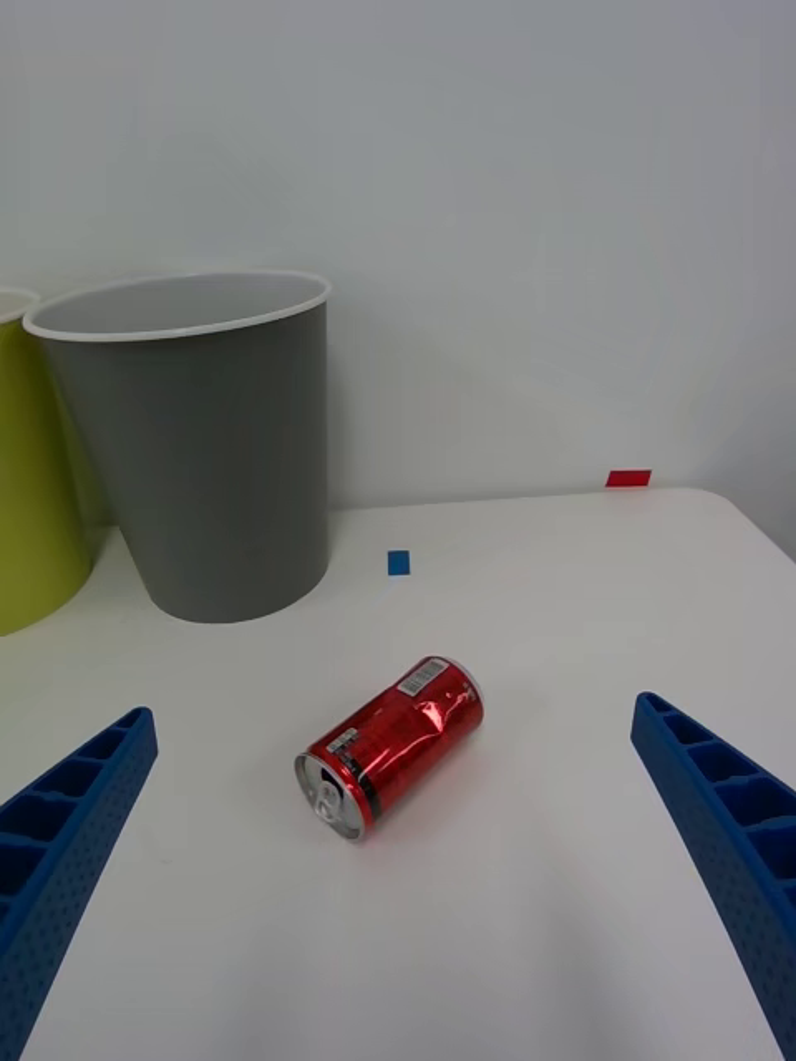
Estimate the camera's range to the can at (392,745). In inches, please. 13.3in.
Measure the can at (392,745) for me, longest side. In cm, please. 11.3cm.
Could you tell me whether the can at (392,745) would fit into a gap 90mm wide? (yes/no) Yes.
